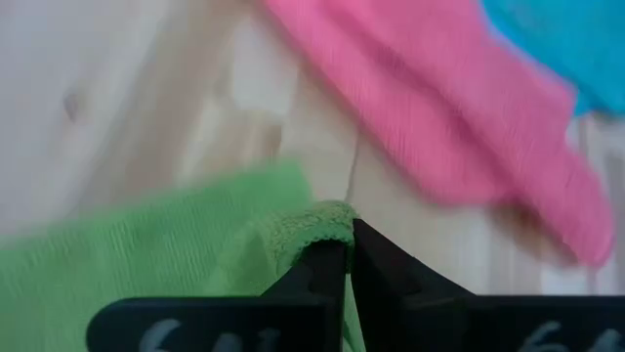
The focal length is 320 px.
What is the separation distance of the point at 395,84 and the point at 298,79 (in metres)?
0.058

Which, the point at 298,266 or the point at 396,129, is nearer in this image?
the point at 298,266

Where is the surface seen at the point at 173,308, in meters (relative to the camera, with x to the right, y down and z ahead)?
(-0.016, 0.014, 0.035)

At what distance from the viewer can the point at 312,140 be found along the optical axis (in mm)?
182

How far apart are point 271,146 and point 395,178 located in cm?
7.5

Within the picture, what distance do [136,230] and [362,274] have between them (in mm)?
105

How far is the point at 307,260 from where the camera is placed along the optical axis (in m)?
0.074

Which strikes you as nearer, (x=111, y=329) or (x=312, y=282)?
(x=111, y=329)

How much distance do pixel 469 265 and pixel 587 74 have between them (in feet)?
0.656

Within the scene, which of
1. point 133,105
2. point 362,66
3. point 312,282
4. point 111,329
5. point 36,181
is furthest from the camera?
point 362,66

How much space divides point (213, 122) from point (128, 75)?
51mm

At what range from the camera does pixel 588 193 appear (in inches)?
7.56

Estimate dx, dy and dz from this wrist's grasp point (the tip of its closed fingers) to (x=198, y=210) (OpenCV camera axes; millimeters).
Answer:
(-65, -4, 38)

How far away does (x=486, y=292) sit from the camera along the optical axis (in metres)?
0.181

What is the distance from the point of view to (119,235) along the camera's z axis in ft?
0.440

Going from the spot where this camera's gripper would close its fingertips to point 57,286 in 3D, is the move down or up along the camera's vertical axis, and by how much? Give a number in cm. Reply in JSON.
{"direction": "down", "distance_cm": 2.3}

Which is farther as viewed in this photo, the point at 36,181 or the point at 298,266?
the point at 36,181

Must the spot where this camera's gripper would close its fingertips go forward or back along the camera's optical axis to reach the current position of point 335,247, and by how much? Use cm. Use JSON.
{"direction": "back", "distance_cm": 2.8}

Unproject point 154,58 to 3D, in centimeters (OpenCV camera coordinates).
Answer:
(-8.9, -6.7, 17.4)

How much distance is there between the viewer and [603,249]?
0.193m

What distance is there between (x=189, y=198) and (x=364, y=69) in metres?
0.121

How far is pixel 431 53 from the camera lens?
0.190 metres

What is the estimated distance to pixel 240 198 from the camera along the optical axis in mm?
159

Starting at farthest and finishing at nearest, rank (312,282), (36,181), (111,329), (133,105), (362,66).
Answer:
(362,66) > (133,105) > (36,181) > (312,282) > (111,329)

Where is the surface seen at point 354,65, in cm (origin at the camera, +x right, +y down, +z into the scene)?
(2.3, -6.7, 18.5)

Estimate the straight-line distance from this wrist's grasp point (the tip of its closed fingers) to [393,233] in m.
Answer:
0.077

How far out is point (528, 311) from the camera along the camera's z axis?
35 mm
